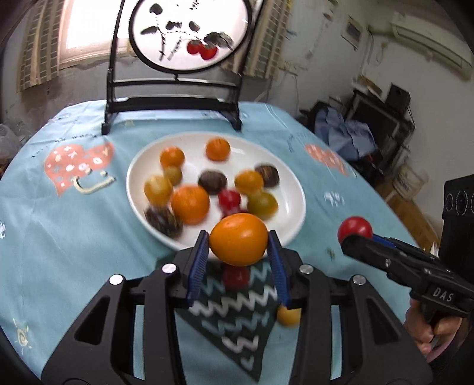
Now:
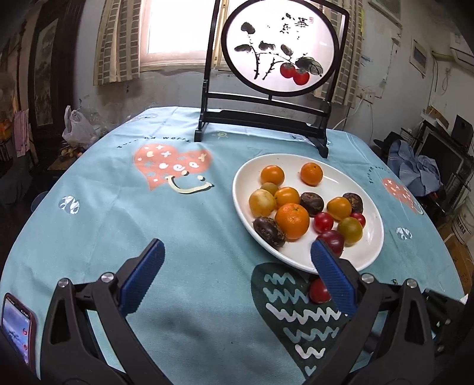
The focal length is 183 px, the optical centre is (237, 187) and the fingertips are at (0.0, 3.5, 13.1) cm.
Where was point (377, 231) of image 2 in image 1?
[297, 200]
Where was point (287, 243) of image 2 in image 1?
[185, 229]
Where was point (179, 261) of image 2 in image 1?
[88, 265]
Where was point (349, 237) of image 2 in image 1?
[261, 211]
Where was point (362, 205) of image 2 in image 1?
[278, 176]
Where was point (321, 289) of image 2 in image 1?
[235, 273]
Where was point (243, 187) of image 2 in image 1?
[140, 175]
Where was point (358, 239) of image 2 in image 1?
[274, 211]
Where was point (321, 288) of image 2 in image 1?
[235, 272]
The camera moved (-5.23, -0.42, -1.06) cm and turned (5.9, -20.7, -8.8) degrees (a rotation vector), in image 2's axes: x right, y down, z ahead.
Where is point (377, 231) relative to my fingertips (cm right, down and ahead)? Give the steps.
Match in image 1: (297, 200)
Lens distortion: too large to triangulate
Depth ~ 21.9 cm
Right of the camera ~ 22.3 cm
Down from the camera ~ 7.0 cm
From the fingertips = (right, down, depth) - fingertips = (22.3, 7.0, 21.9) - (0.0, 3.5, 13.1) = (22.3, 3.5, 8.8) cm
If I closed now, would that point be between the fingertips? no
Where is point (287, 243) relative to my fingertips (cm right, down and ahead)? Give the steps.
Match in image 1: (185, 229)
Lens distortion: too large to triangulate
Depth ~ 21.8 cm
Right of the camera ~ 6.4 cm
Down from the camera ~ 7.1 cm
From the fingertips = (right, down, depth) - fingertips = (6.4, 7.1, 21.8) - (0.0, 3.5, 13.1) = (6.4, 3.6, 8.7) cm
If I closed now, would that point be between the fingertips? no
